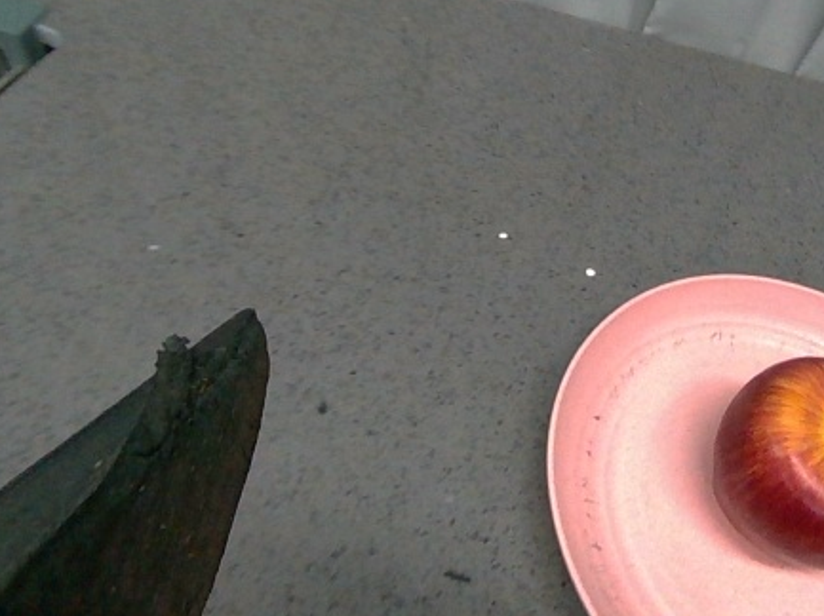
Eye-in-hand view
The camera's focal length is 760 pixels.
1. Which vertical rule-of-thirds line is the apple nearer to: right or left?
right
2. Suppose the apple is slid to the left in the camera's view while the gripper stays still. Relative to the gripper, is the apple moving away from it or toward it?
toward it
